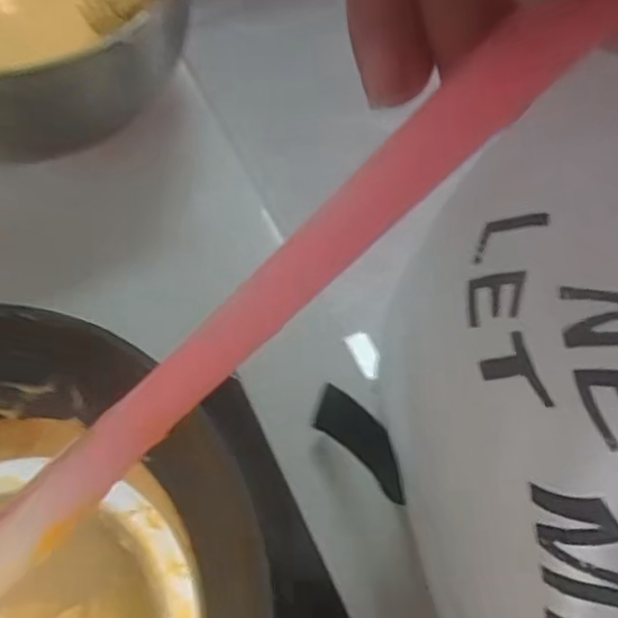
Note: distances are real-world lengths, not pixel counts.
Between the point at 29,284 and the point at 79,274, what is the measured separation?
0.042 metres

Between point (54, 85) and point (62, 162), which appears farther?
point (62, 162)

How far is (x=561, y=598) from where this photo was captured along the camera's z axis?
21.8 cm

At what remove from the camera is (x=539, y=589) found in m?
0.224

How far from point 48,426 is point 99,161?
0.898 feet

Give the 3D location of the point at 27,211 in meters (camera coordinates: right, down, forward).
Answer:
(-0.249, -0.087, 0.593)

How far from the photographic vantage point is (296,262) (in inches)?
3.69

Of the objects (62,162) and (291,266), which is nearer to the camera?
(291,266)

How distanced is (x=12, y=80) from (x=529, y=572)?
43.1cm

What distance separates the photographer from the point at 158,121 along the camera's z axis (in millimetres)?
582

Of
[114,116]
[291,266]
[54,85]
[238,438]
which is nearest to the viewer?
[291,266]

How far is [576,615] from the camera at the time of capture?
8.42 inches

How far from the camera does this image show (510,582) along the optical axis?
24.1 centimetres

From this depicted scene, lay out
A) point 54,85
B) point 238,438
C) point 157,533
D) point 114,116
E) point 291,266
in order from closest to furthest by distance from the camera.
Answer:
point 291,266 < point 157,533 < point 238,438 < point 54,85 < point 114,116

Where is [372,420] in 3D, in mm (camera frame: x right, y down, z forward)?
(37, 63, 406)

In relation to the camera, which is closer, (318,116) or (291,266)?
(291,266)

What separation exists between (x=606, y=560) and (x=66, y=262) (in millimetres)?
507

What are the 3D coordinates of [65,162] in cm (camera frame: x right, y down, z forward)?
(-21.7, -13.1, 59.6)

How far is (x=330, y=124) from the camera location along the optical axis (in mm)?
528

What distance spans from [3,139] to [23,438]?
0.905 ft

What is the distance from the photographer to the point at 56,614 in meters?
0.300

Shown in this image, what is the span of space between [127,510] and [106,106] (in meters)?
0.377

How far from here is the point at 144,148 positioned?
1.965 feet
